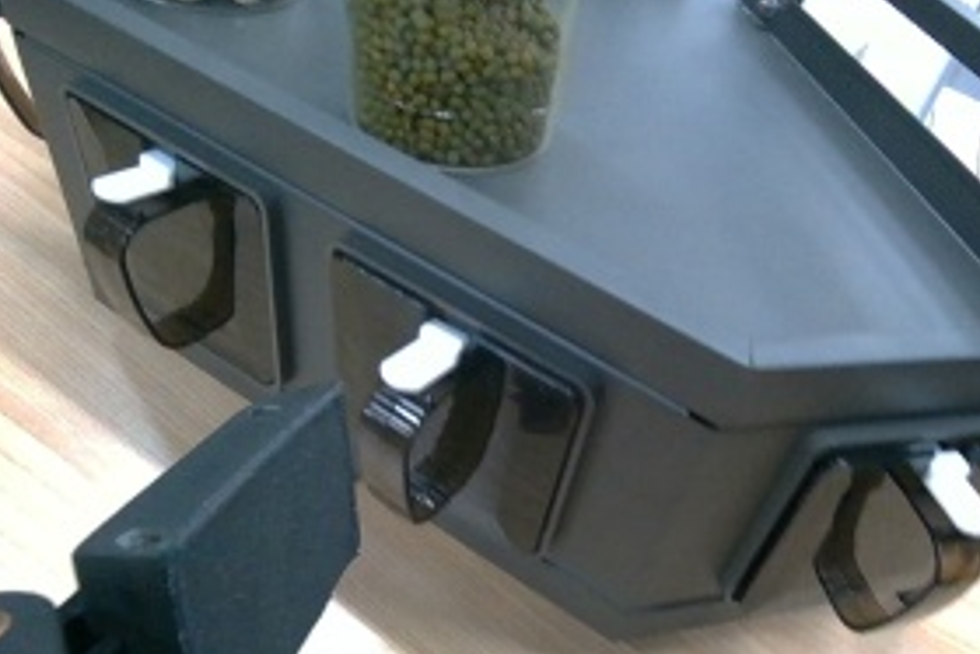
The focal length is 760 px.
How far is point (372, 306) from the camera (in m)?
0.21
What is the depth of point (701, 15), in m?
0.36
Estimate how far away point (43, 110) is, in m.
0.25
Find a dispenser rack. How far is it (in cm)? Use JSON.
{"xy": [775, 288], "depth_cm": 22.1}
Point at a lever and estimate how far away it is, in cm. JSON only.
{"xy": [418, 358], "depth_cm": 19.0}
